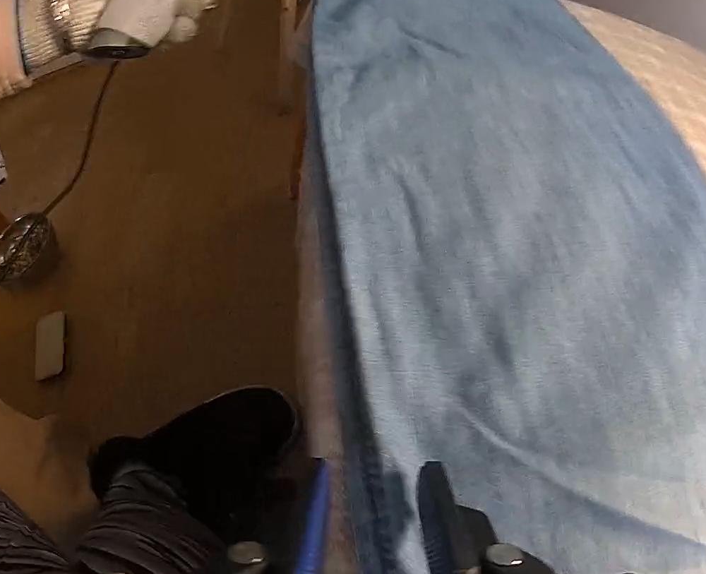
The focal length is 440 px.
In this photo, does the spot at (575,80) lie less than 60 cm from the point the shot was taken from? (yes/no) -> Yes.
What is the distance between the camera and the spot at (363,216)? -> About 17.5 cm.
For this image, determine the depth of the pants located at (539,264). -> About 16.7 cm.
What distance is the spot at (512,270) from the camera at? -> About 16.5 cm.
